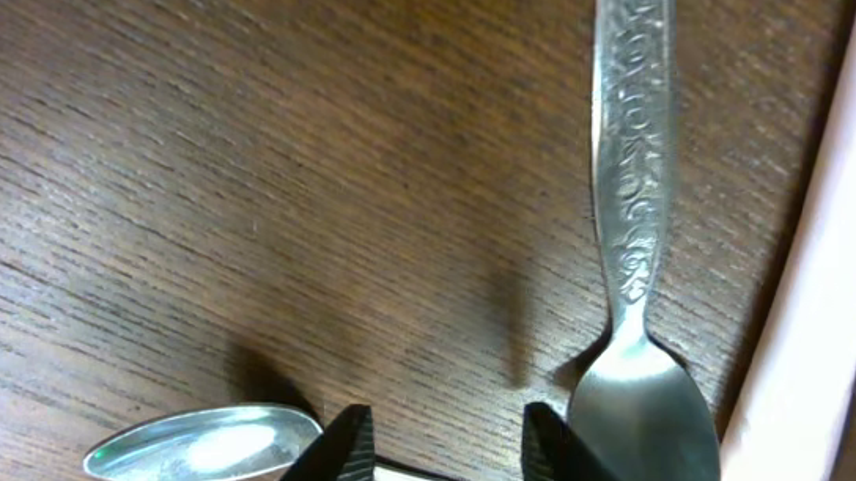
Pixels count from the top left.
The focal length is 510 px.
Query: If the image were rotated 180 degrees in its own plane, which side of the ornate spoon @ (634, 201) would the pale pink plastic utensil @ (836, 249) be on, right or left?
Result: Left
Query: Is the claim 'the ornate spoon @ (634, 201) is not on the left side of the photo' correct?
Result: Yes
